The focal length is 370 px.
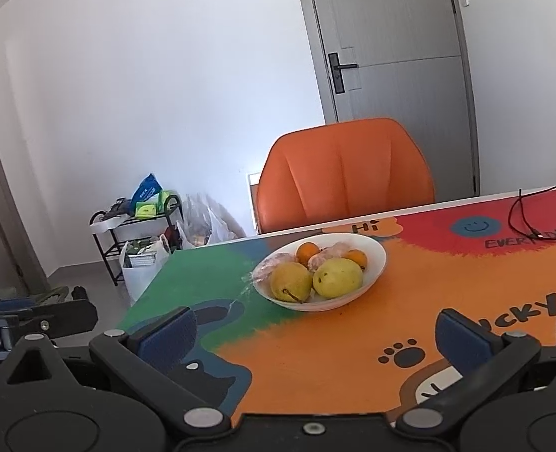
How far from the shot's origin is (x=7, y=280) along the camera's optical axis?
2.514m

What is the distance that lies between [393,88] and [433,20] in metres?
0.475

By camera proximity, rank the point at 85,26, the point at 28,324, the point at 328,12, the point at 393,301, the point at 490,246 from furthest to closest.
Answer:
the point at 85,26 > the point at 328,12 > the point at 490,246 > the point at 393,301 > the point at 28,324

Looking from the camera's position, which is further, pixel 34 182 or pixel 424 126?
pixel 34 182

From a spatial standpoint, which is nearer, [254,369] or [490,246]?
[254,369]

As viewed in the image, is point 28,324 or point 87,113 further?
point 87,113

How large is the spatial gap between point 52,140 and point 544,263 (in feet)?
9.308

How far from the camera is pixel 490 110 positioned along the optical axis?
164.0 centimetres

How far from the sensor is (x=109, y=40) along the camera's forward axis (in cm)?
198.6

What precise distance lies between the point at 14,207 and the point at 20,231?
0.186 m

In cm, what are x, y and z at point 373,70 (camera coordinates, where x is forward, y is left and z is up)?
(189.9, -51.5, 86.5)

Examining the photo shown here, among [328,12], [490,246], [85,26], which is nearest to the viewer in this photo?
[490,246]

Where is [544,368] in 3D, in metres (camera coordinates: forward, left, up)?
(0.069, -0.064, -0.036)

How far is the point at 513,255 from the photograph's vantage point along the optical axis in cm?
50.1

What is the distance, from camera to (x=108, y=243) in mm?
2422

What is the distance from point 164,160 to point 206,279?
1758 millimetres

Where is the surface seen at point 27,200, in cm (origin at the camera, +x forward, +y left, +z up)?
(243.8, 197.6, 18.9)

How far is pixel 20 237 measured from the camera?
95.02 inches

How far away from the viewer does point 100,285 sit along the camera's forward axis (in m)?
2.449

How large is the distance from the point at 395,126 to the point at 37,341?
3.250 ft

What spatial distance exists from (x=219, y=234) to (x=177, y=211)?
336 millimetres

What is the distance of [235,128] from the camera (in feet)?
6.978

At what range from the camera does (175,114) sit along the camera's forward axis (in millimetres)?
2135
